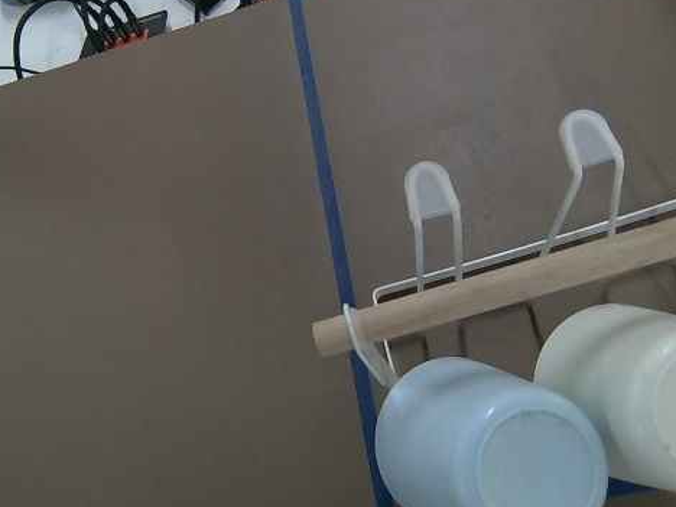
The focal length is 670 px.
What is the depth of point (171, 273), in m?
0.477
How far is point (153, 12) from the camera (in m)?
0.704
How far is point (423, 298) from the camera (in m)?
0.243
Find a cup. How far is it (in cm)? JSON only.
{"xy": [486, 454], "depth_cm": 22.9}
